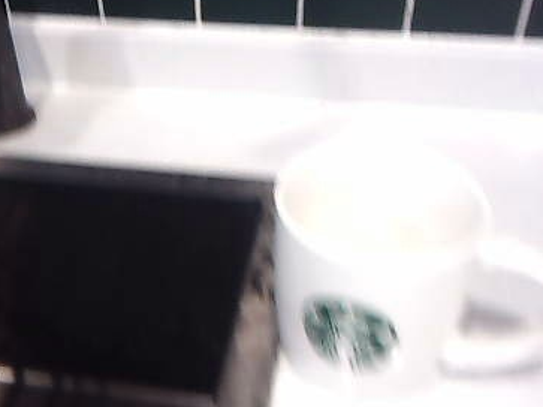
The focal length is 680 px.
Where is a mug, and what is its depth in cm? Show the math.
Position in the image: (385, 235)
Edge pixels: (422, 145), (422, 383)
Size in the image = 383 - 145 = 238 px
Actual size ≈ 10.5 cm
Depth = focal length × actual size / size in the image = 680 × 10.5 / 238 = 30.0 cm
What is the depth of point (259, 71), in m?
0.521
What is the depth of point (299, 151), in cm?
47.6
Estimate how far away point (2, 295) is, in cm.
52.3
